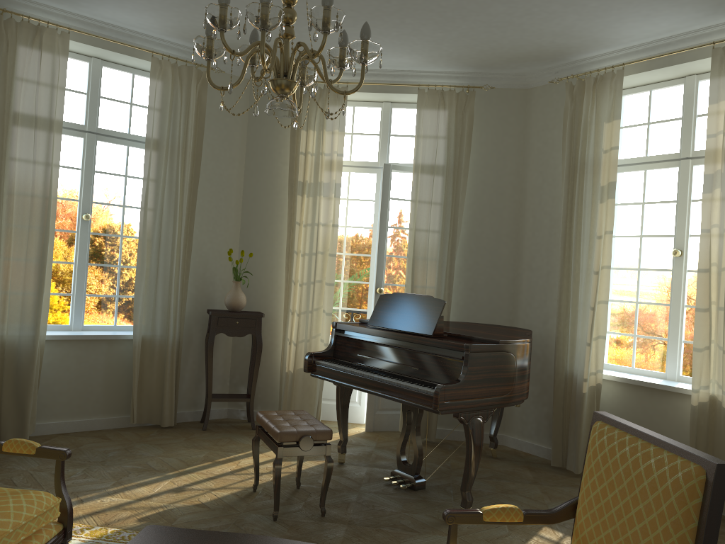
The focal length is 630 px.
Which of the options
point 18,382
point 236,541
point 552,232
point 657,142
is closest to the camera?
point 236,541

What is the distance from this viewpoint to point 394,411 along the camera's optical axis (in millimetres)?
6379

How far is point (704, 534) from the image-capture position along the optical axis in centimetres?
173

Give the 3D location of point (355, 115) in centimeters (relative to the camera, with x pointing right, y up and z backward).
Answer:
(-7, 167, -667)

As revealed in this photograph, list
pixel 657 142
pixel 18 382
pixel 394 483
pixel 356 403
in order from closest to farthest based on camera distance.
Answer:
1. pixel 394 483
2. pixel 18 382
3. pixel 657 142
4. pixel 356 403

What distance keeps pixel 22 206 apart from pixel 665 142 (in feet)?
17.7

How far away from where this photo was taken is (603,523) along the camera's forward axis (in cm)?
212

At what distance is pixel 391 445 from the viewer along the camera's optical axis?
583cm

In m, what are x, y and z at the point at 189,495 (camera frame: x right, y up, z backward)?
(-1.16, -1.49, -4.20)

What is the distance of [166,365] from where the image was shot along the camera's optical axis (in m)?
5.81

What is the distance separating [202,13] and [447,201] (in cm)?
273

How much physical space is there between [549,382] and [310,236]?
2.65 metres

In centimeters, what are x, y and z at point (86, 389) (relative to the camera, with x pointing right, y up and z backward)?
(-246, -105, -559)

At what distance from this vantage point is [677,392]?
4.86 m

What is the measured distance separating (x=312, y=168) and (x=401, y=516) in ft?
11.3

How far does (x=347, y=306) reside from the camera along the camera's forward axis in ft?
21.8

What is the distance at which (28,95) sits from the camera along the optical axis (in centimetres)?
509

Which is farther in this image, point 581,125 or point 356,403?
point 356,403

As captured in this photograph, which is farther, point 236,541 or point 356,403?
point 356,403

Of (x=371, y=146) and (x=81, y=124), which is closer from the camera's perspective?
(x=81, y=124)

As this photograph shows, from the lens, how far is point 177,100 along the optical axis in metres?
5.81

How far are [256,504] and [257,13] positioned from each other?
10.3ft

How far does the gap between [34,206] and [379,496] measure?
3557mm
